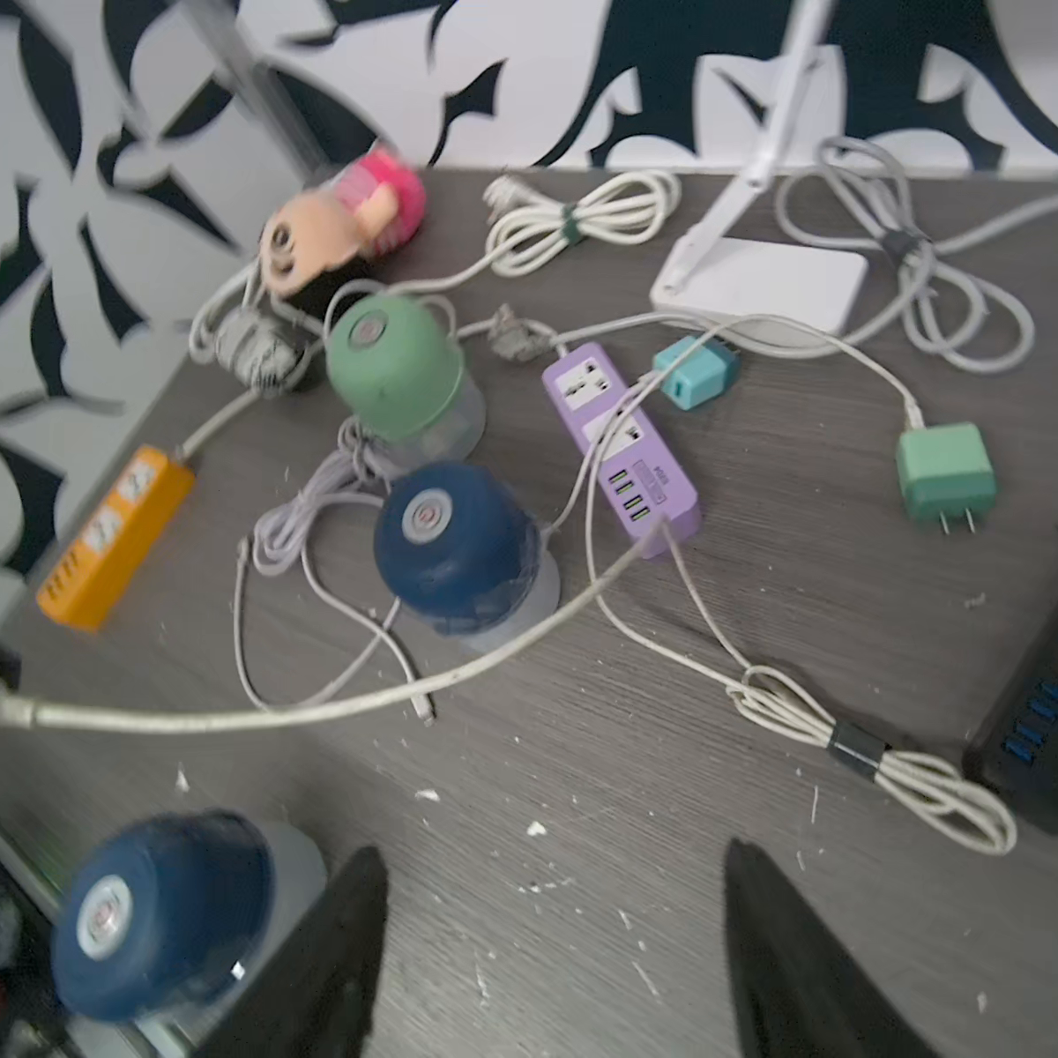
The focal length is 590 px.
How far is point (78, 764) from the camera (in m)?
0.489
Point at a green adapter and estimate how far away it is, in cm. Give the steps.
Pixel: (944, 465)
Opposite edges: (940, 426), (952, 516)
Apparent span = sqrt((952 - 940)**2 + (516 - 426)**2) = 91 px
True span ~ 4.8 cm
Distance = focal length * true span / apparent span = 590 * 4.8 / 91 = 31.1 cm
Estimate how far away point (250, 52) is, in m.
0.702
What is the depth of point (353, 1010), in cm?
7.6
